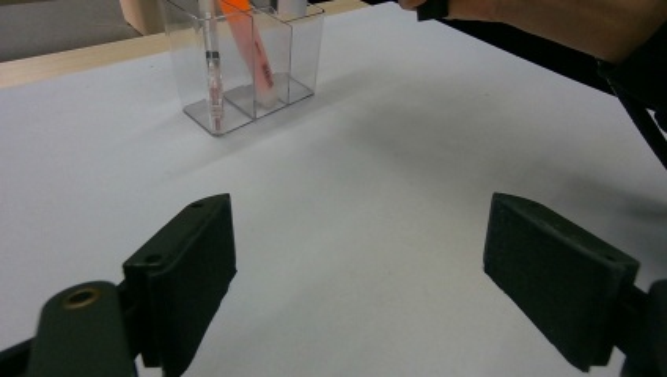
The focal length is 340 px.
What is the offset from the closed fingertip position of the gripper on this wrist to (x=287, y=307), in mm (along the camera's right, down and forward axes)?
(-37, 63, 87)

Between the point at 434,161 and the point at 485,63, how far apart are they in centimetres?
26.4

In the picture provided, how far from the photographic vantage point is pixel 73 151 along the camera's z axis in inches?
10.38

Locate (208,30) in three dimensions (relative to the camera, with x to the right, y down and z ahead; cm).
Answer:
(-8.5, -10.9, 23.4)

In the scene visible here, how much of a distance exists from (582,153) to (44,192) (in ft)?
1.58

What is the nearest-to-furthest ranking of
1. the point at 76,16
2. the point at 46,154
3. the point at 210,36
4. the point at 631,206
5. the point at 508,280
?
the point at 508,280 < the point at 210,36 < the point at 46,154 < the point at 631,206 < the point at 76,16

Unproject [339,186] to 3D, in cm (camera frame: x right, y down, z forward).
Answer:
(0.6, -0.2, 27.5)

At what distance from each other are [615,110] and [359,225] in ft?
1.37

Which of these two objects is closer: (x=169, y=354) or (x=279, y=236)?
(x=169, y=354)

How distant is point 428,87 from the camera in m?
0.41

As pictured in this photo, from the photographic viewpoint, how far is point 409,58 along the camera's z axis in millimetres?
463

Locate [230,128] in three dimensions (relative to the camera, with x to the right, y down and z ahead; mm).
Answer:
(-90, -53, 301)

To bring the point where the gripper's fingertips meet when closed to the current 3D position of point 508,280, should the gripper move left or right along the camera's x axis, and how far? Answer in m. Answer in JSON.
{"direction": "right", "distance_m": 0.036}

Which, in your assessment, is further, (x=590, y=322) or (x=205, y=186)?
(x=205, y=186)

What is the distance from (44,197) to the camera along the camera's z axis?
23.1 cm

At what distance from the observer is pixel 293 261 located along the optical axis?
0.22m

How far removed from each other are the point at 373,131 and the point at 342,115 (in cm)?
3.7

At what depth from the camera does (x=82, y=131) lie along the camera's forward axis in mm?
281

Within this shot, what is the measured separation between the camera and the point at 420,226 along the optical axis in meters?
0.26

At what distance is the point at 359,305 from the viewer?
8.12 inches

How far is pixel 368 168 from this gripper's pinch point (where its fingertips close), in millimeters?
185

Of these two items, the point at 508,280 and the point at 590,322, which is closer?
the point at 590,322

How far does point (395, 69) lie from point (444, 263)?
284mm

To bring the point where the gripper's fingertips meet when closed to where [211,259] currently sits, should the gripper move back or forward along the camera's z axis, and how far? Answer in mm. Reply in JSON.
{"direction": "back", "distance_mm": 33}

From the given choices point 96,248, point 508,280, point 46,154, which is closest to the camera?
point 508,280

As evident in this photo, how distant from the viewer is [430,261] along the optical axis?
236 millimetres

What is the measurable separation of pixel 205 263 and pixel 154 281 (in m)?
0.02
